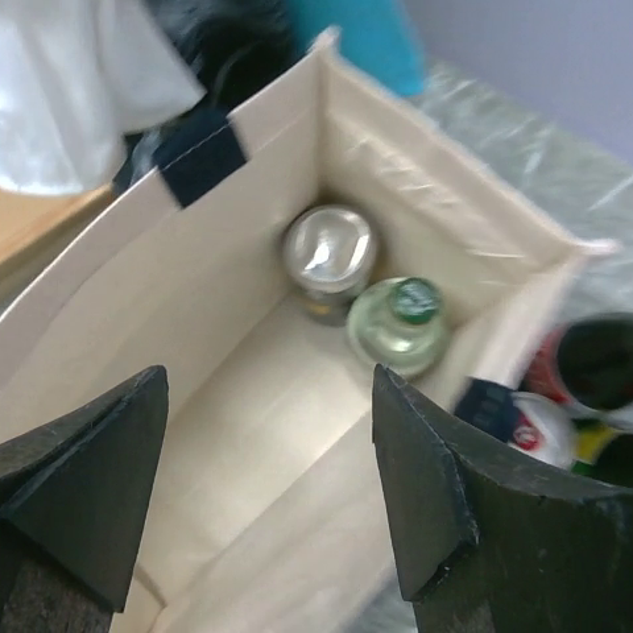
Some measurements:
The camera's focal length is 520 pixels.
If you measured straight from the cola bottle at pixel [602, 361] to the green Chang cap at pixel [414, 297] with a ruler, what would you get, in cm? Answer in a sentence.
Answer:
The Euclidean distance from the cola bottle at pixel [602, 361] to the green Chang cap at pixel [414, 297] measures 9.9 centimetres.
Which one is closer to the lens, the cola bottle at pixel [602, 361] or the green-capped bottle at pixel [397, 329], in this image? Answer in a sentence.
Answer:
Comparing the cola bottle at pixel [602, 361] with the green-capped bottle at pixel [397, 329], the nearer to the camera is the cola bottle.
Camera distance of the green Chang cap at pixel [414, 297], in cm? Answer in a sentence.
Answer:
The depth of the green Chang cap at pixel [414, 297] is 28.4 centimetres.
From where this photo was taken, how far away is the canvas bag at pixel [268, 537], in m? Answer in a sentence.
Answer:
Relative to the camera, the canvas bag at pixel [268, 537] sits at a depth of 0.394 metres.
